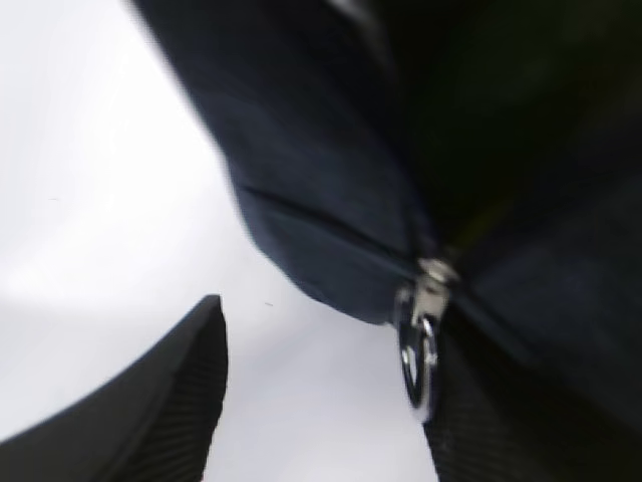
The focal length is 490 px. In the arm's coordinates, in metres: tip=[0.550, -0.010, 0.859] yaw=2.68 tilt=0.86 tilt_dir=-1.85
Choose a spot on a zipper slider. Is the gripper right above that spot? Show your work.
Zipper slider: pixel (422, 303)
Going straight down, the gripper lands at: (359, 370)
Gap right in the image ≈ 0.025 m
Gap up in the image ≈ 0.004 m
Image right, in the arm's axes = (cos(yaw), sin(yaw)) = (cos(2.68), sin(2.68)) = (-0.895, 0.445)
Image up, in the arm's axes = (-sin(yaw), cos(yaw)) = (-0.445, -0.895)
Move = gap right × image right + gap up × image up = 0.025 × (-0.895, 0.445) + 0.004 × (-0.445, -0.895) = (-0.024, 0.008) m
New position = tip + move = (0.550, -0.010) + (-0.024, 0.008) = (0.526, -0.002) m
Distance to move = √((-0.024)² + 0.008²) = 0.025 m
Lined up (within 0.02 m)? 0.025 ≥ 0.02, so no
